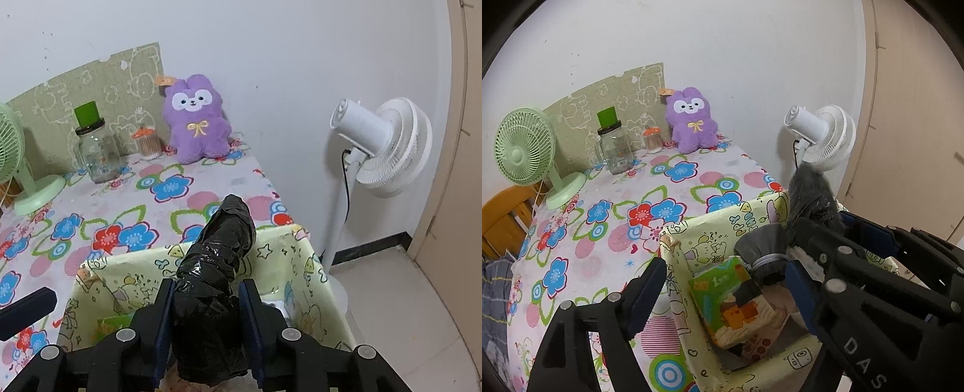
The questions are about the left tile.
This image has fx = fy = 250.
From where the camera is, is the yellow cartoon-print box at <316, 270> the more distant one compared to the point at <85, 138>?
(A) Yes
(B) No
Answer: (B) No
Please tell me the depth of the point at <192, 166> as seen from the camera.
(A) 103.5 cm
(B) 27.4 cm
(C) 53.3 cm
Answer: (C) 53.3 cm
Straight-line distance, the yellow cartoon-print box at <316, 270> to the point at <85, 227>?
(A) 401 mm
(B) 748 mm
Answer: (A) 401 mm
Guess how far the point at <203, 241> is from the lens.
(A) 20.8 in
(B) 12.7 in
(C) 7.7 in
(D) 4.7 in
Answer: (D) 4.7 in
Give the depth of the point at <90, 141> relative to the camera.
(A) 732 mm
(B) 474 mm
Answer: (B) 474 mm
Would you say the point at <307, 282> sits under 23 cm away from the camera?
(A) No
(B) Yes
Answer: (B) Yes
